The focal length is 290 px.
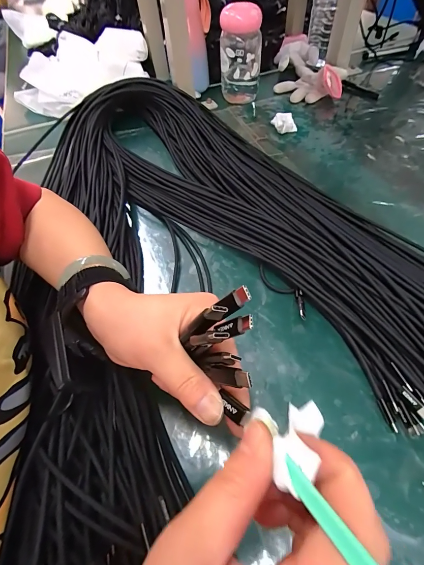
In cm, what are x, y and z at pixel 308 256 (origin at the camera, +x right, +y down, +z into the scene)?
(10.4, -2.7, 30.6)

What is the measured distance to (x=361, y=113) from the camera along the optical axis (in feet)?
1.701

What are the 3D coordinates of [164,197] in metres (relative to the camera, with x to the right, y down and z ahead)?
(-0.065, -0.119, 0.411)

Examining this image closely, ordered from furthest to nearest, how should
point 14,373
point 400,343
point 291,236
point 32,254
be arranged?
point 291,236
point 32,254
point 400,343
point 14,373

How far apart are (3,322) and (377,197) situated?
447 millimetres

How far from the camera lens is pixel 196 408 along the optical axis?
0.495 feet

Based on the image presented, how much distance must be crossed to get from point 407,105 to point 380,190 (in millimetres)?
284

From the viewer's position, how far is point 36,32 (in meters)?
0.857

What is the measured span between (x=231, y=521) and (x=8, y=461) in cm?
16.8

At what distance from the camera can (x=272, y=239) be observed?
0.329 meters

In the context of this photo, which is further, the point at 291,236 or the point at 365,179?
the point at 365,179

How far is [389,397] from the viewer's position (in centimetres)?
23.3

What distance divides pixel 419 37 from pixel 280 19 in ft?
1.123

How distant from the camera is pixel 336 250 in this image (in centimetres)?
29.8

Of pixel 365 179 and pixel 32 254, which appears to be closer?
pixel 32 254

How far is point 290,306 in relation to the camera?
30.3 cm

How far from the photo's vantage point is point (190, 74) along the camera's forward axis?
549mm

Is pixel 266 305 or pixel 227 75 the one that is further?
pixel 227 75

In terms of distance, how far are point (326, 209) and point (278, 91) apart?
371 millimetres

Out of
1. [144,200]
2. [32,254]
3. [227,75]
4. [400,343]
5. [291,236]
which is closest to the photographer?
[400,343]

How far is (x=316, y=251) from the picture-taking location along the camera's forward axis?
30.2cm

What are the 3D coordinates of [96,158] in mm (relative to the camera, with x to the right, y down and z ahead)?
(-169, -182, 435)

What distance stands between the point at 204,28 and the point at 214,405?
0.675m
